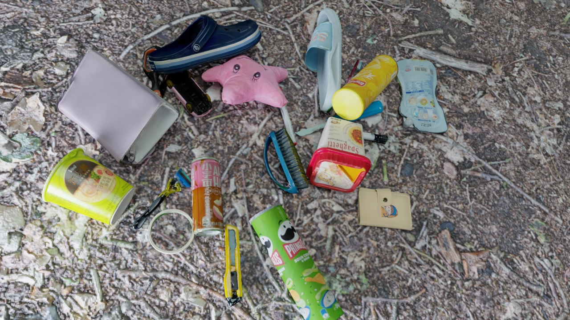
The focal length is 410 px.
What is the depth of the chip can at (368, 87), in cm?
90.6
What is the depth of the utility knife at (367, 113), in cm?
93.0
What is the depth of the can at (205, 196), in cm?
79.0
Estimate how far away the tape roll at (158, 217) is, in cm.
77.5
